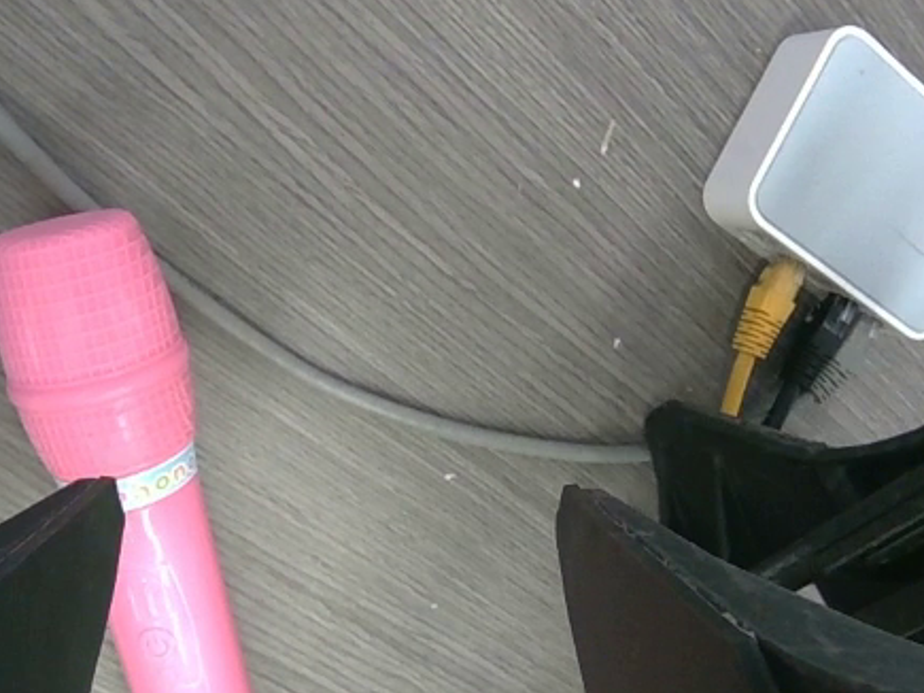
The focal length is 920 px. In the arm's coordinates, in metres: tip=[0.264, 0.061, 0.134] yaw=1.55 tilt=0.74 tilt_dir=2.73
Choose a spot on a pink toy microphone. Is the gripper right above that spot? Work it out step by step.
Pink toy microphone: at (92, 345)
Where the gripper would land: (197, 366)
Gap right in the image ~ -0.031 m
Gap up in the image ~ 0.014 m
Image right, in the arm's axes = (cos(yaw), sin(yaw)) = (cos(1.55), sin(1.55)) = (0.021, 1.000)
Image up, in the arm's axes = (-sin(yaw), cos(yaw)) = (-1.000, 0.021)
Move = gap right * image right + gap up * image up = -0.031 * (0.021, 1.000) + 0.014 * (-1.000, 0.021) = (-0.015, -0.031) m
Target = tip + move = (0.264, 0.061) + (-0.015, -0.031) = (0.249, 0.030) m
Distance to move = sqrt((-0.015)**2 + (-0.031)**2) = 0.034 m
Lined up (within 0.02 m)? 0.034 >= 0.02, so no
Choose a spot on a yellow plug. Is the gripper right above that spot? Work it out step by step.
Yellow plug: at (767, 309)
Where the gripper would land: (197, 366)
Gap right in the image ~ 0.190 m
Gap up in the image ~ 0.011 m
Image right, in the arm's axes = (cos(yaw), sin(yaw)) = (cos(1.55), sin(1.55)) = (0.021, 1.000)
Image up, in the arm's axes = (-sin(yaw), cos(yaw)) = (-1.000, 0.021)
Move = gap right * image right + gap up * image up = 0.190 * (0.021, 1.000) + 0.011 * (-1.000, 0.021) = (-0.007, 0.190) m
Target = tip + move = (0.264, 0.061) + (-0.007, 0.190) = (0.257, 0.251) m
Distance to move = sqrt((-0.007)**2 + 0.190**2) = 0.190 m
Lined up (within 0.02 m)? 0.190 >= 0.02, so no
